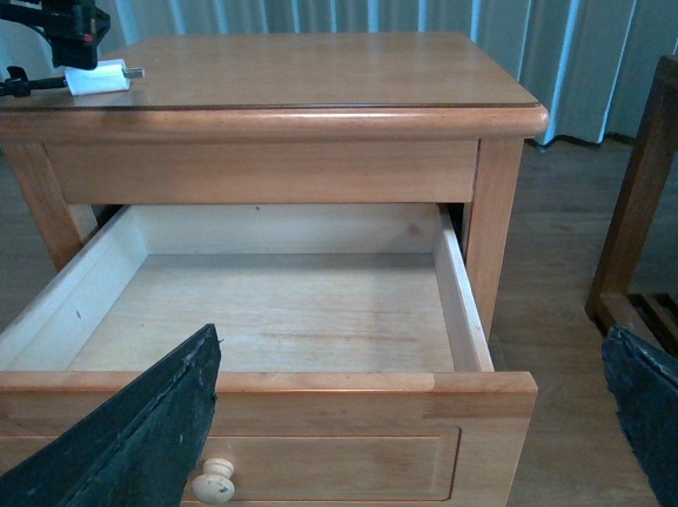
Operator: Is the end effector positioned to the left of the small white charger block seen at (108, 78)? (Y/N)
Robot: N
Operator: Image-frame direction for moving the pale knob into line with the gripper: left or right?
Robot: right
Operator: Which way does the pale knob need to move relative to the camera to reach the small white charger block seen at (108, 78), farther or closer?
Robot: farther
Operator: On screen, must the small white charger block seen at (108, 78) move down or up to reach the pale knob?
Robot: down
